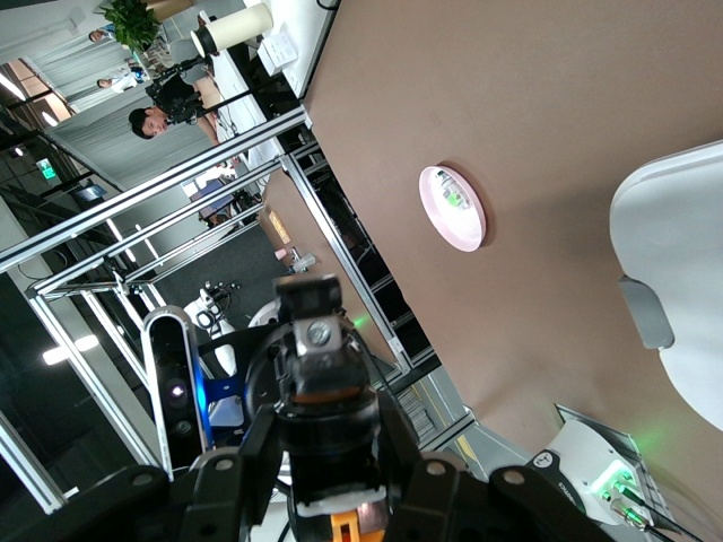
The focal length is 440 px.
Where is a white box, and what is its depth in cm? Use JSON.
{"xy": [277, 53], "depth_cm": 119.2}
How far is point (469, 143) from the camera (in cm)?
71.9
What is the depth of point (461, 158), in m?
0.76
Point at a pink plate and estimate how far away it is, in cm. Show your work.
Position in the image: (458, 217)
Edge pixels: (427, 168), (479, 245)
Span in pixels = sqrt((479 - 427)^2 + (245 - 168)^2) = 93 px
Physical span: about 17.9 cm
Depth = focal length * physical span / span in pixels = 440 * 17.9 / 93 = 84.7 cm
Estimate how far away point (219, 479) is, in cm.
11.1
